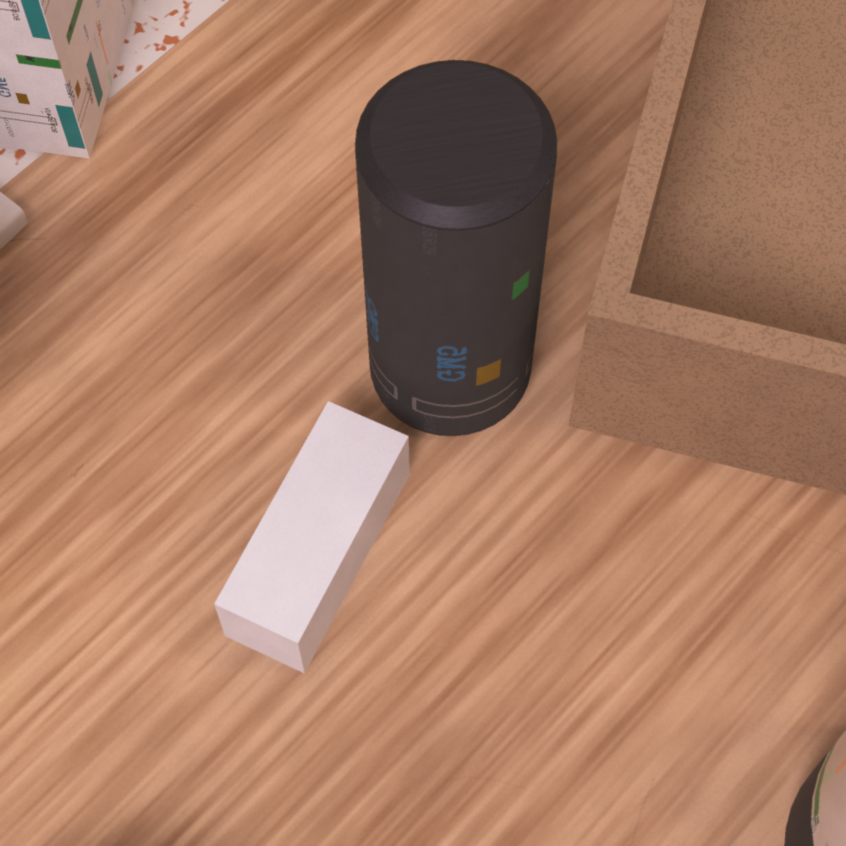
Teleop here, how wide is the can so I can set the jaws?
about 2.0 in
Looking at this picture, how long is the block at (314, 537)?
about 3.1 in
Say how far the can at (453, 240) is from the block at (314, 537).
about 4.4 in
Where along the depth axis is the block at (314, 537), counting from the camera?
about 20.2 in
